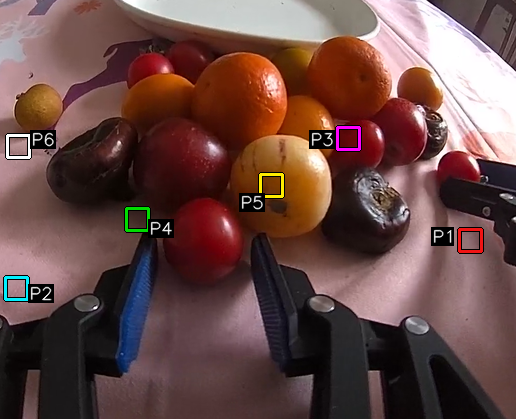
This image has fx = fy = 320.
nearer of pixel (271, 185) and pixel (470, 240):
Pixel (271, 185).
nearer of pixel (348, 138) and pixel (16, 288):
Pixel (16, 288).
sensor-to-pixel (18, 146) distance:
0.142 m.
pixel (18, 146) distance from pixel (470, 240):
0.263 m.
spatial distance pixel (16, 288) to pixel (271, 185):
0.110 m.
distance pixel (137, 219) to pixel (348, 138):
0.109 m.
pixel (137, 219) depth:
0.134 m.
